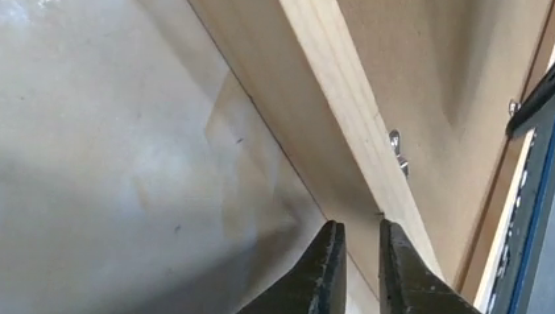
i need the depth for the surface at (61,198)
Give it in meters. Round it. That's 0.09 meters.
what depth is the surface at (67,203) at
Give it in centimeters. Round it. 9 centimeters from the camera.
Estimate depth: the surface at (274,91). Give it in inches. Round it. I'd estimate 5 inches.
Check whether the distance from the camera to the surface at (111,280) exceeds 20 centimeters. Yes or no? No.
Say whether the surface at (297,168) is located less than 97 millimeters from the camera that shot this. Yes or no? No.
